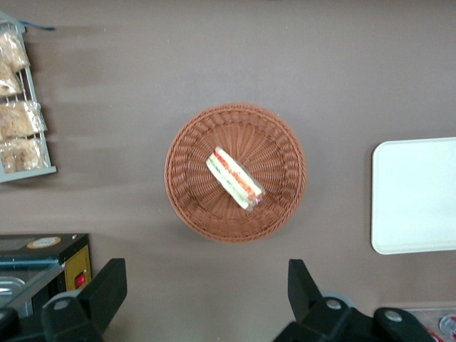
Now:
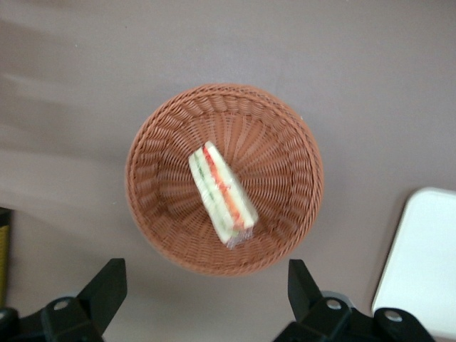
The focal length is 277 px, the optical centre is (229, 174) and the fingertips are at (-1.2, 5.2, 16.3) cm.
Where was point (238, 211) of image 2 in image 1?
[249, 186]
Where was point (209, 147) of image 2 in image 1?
[219, 151]
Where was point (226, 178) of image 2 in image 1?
[236, 167]
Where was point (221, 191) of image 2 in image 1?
[234, 176]
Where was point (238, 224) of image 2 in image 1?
[251, 194]
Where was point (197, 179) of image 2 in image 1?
[216, 174]
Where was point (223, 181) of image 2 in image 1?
[234, 170]
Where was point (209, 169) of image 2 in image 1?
[222, 165]
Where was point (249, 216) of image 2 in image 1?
[257, 187]
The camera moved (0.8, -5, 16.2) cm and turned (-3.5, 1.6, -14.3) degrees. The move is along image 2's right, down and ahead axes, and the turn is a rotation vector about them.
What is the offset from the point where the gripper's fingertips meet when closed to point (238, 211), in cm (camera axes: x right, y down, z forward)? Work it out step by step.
In image 1: (249, 186)
Lens distortion: small
With the camera's turn undone = (249, 186) rotated by (3.5, -1.6, 14.3) degrees = (240, 173)
Parallax in y = 173 - 211 = -38 px
Pixels from centre = 173 - 174 = -1 px
Depth = (focal length × move down - pixels from centre × move ahead) / parallax = (277 × (-5) - (-1) × 16.2) / (-38) = (-1385 - (-16.2)) / (-38) = -1368.8 / (-38) = 36.0 cm
Right of the camera = (x - centre x) × depth / focal length = (238 - 229) × 36.0 / 277 = 1.2 cm
Down from the camera = (y - centre y) × depth / focal length = (211 - 174) × 36.0 / 277 = 4.8 cm
From the fingertips = (right, down, depth) - fingertips = (1.2, 4.8, 36.0) - (-1.2, 5.2, 16.3) = (2.4, -0.4, 19.7) cm
Between the fingers? no
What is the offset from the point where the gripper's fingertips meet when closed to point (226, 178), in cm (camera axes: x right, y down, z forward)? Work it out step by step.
In image 1: (236, 167)
Lens distortion: small
With the camera's turn undone = (236, 167) rotated by (3.5, -1.6, 14.3) degrees = (232, 151)
Parallax in y = 151 - 178 = -27 px
Pixels from centre = 151 - 174 = -23 px
Depth = (focal length × move down - pixels from centre × move ahead) / parallax = (277 × (-5) - (-23) × 16.2) / (-27) = (-1385 - (-372.6)) / (-27) = -1012.4 / (-27) = 37.5 cm
Right of the camera = (x - centre x) × depth / focal length = (226 - 229) × 37.5 / 277 = -0.4 cm
Down from the camera = (y - centre y) × depth / focal length = (178 - 174) × 37.5 / 277 = 0.5 cm
From the fingertips = (right, down, depth) - fingertips = (-0.4, 0.5, 37.5) - (-1.2, 5.2, 16.3) = (0.8, -4.7, 21.2) cm
Between the fingers? no
